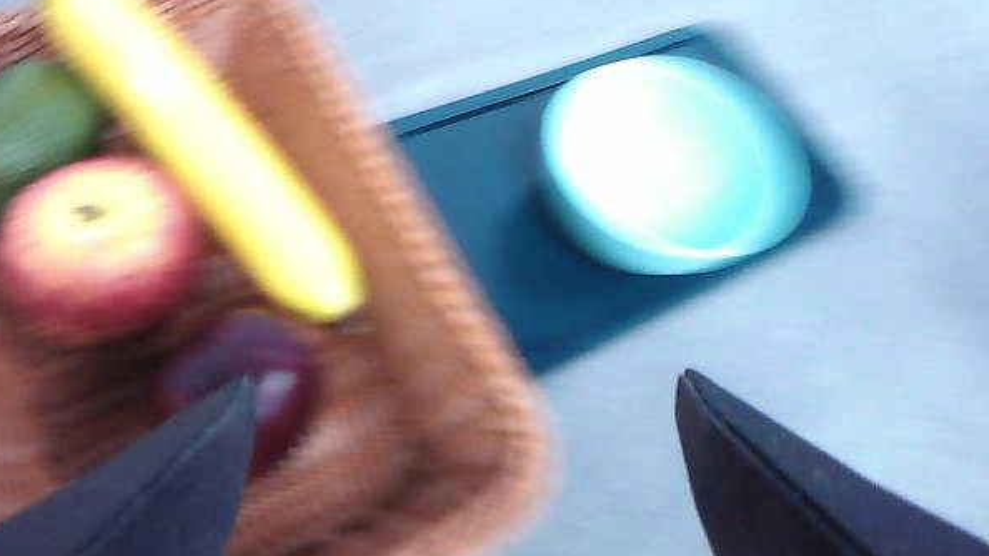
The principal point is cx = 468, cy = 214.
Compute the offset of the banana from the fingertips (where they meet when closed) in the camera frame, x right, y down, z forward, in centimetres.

-12.0, -6.3, 20.9

